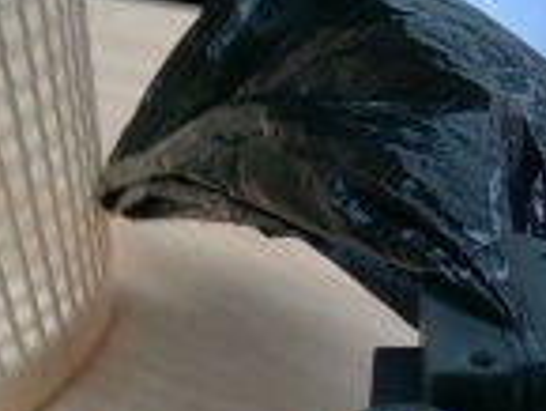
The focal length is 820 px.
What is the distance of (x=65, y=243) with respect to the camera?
12.40 inches

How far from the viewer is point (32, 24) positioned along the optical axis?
0.893ft

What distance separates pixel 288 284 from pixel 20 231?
0.432ft

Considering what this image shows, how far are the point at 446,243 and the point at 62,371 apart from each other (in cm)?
26.4

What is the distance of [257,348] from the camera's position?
0.349 metres

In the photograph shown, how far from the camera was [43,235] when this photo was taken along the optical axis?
0.302m

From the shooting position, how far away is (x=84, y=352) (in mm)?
345

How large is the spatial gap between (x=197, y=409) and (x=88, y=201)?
8.9 centimetres

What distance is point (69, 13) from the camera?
0.954ft

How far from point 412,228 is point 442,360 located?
3.0 cm

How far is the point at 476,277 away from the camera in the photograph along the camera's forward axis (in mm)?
92

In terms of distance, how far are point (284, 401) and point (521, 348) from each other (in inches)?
9.82

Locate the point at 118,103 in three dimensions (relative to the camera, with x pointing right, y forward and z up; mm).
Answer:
(-100, 583, 67)

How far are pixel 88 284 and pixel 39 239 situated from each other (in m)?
0.043

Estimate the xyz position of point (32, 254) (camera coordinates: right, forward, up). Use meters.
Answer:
(-0.082, 0.302, -0.018)

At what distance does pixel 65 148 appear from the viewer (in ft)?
0.994

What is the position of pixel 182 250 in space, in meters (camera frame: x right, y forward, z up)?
(-0.043, 0.419, -0.023)

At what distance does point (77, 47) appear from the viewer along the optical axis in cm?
29.9
